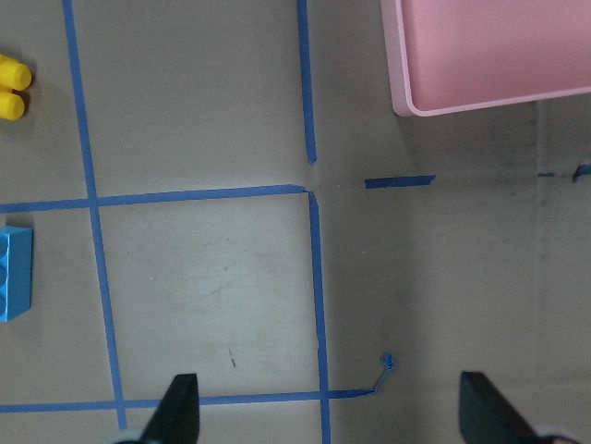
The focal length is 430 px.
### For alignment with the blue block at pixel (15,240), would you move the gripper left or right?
left

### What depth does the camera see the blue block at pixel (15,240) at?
around 17.6 in

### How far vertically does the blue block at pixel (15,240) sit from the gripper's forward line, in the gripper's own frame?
0.3 in up

